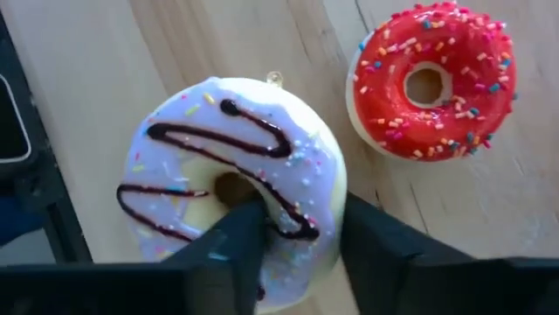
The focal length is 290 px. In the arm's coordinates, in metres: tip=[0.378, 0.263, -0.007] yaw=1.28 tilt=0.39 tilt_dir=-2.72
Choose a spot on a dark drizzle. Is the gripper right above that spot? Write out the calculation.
Dark drizzle: pixel (282, 150)
Where the gripper would land: (305, 206)
Offset right in the picture: about -0.001 m
Offset up in the picture: about 0.023 m
Picture right, in the arm's axes = (cos(yaw), sin(yaw)) = (cos(1.28), sin(1.28)) = (0.287, 0.958)
Picture up, in the arm's axes = (-sin(yaw), cos(yaw)) = (-0.958, 0.287)
Move = offset right * picture right + offset up * picture up = -0.001 * (0.287, 0.958) + 0.023 * (-0.958, 0.287) = (-0.022, 0.006) m
Target = tip + move = (0.378, 0.263) + (-0.022, 0.006) = (0.356, 0.269) m
Length of the move = sqrt((-0.022)^2 + 0.006^2) = 0.023 m
Lined up (within 0.02 m)? 0.023 >= 0.02, so no
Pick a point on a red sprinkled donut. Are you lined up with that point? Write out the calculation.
Red sprinkled donut: pixel (432, 83)
Where the gripper would land: (305, 206)
Offset right in the picture: about 0.042 m
Offset up in the picture: about 0.044 m
Picture right, in the arm's axes = (cos(yaw), sin(yaw)) = (cos(1.28), sin(1.28)) = (0.287, 0.958)
Picture up, in the arm's axes = (-sin(yaw), cos(yaw)) = (-0.958, 0.287)
Move = offset right * picture right + offset up * picture up = 0.042 * (0.287, 0.958) + 0.044 * (-0.958, 0.287) = (-0.030, 0.053) m
Target = tip + move = (0.378, 0.263) + (-0.030, 0.053) = (0.348, 0.316) m
Length of the move = sqrt((-0.030)^2 + 0.053^2) = 0.061 m
Lined up (within 0.02 m)? 0.061 >= 0.02, so no
